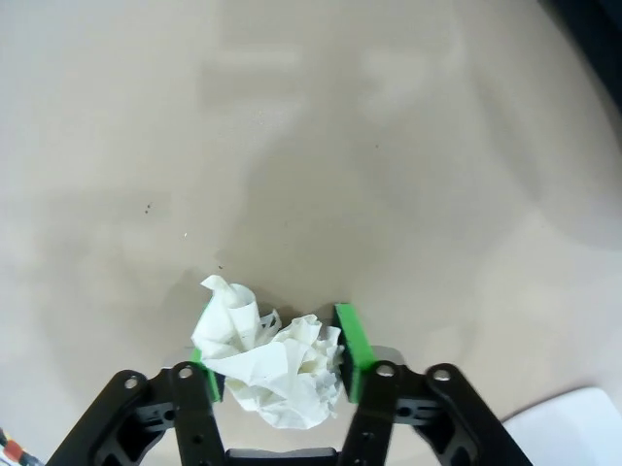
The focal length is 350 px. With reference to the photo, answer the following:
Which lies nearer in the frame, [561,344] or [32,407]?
[561,344]

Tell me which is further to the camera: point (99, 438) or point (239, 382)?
point (239, 382)

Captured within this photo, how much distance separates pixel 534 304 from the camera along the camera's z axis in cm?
14.8

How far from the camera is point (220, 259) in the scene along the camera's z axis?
13.6cm

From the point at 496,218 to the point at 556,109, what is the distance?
5.2cm

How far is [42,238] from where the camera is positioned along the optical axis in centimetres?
13.2

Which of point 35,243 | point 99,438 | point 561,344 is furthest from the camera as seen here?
point 561,344

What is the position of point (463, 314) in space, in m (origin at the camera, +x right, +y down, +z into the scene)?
(0.069, 0.033, 0.149)

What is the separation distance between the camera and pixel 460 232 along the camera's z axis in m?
0.130

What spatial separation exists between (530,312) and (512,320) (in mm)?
10

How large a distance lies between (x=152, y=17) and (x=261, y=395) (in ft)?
0.457

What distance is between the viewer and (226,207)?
0.126 m

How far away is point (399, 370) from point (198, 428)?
6.2 cm

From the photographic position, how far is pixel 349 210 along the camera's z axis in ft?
0.415

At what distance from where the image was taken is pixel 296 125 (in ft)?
0.371

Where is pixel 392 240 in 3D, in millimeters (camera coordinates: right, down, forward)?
(31, -1, 132)

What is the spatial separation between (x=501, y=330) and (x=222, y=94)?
0.161 meters

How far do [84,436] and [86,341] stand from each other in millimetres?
112

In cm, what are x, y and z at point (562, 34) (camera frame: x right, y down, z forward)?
(9.6, -7.9, 9.3)

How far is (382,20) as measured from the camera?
97 mm

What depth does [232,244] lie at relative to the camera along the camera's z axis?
0.133 meters

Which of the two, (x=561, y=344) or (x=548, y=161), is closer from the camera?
(x=548, y=161)

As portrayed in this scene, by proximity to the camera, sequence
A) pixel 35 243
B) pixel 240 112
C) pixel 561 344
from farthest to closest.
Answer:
pixel 561 344 > pixel 35 243 > pixel 240 112
